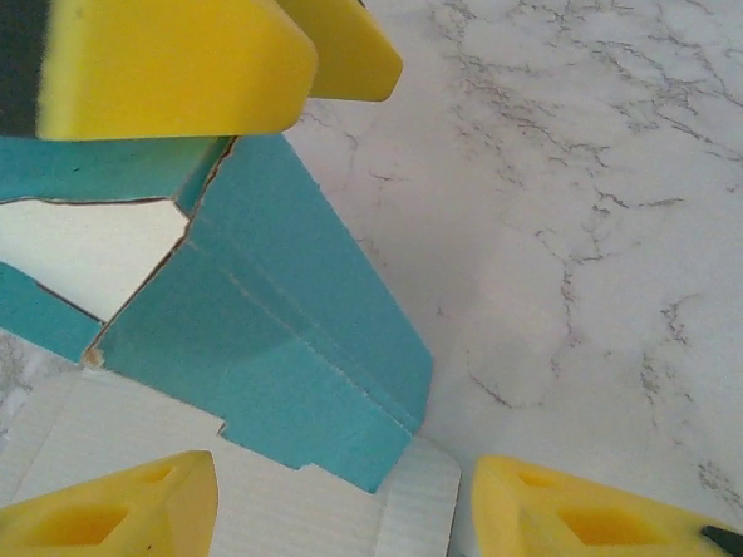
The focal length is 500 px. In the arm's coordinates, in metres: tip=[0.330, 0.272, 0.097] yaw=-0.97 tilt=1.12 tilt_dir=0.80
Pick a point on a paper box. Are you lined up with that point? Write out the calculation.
Paper box: at (192, 267)
Going straight down, the gripper lands at: (445, 550)
Offset right in the image ≈ -0.013 m
Offset up in the image ≈ 0.026 m
Image right, in the arm's axes = (cos(yaw), sin(yaw)) = (cos(-0.97), sin(-0.97)) = (0.565, -0.825)
Image up, in the arm's axes = (-sin(yaw), cos(yaw)) = (0.825, 0.565)
Move = offset right · image right + offset up · image up = -0.013 · (0.565, -0.825) + 0.026 · (0.825, 0.565) = (0.014, 0.025) m
New position = tip + move = (0.330, 0.272) + (0.014, 0.025) = (0.344, 0.297) m
Distance to move = √(0.014² + 0.025²) = 0.029 m
Lined up (within 0.02 m)? 0.029 ≥ 0.02, so no
